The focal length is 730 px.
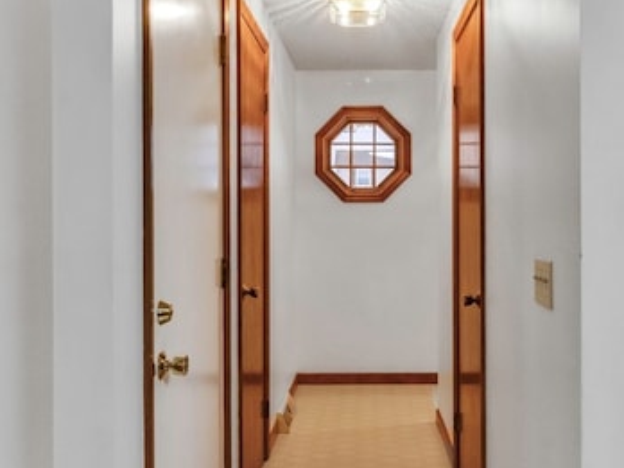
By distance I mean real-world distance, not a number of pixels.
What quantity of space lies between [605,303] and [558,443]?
0.38 m

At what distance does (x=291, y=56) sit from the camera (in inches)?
187

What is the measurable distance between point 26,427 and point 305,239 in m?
3.83

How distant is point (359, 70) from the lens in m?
5.22

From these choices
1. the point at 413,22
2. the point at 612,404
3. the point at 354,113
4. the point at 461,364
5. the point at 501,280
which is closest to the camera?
the point at 612,404

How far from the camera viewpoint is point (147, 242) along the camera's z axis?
65.2 inches

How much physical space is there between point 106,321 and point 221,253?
1059mm

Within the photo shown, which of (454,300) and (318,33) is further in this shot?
(318,33)

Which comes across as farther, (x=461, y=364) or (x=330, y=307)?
(x=330, y=307)

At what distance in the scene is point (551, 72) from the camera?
65.1 inches

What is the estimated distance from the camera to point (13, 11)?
1.50 meters

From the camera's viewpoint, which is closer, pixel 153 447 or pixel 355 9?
pixel 153 447

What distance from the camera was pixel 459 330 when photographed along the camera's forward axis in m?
3.23

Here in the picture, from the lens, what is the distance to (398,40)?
4291mm

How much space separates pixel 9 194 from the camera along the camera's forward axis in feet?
4.95

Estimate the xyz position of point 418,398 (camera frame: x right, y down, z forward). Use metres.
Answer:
(0.71, 1.09, 4.78)

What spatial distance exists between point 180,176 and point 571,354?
3.55ft

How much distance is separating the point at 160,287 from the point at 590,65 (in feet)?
3.59

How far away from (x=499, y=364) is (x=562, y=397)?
0.76 m

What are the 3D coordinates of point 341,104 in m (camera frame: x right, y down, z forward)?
(0.22, -0.93, 5.25)

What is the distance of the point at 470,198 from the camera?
2914 mm

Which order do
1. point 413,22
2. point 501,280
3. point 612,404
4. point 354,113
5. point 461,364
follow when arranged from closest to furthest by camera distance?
point 612,404, point 501,280, point 461,364, point 413,22, point 354,113

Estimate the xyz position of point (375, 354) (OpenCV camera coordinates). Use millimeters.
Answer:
(467, 873, 5277)
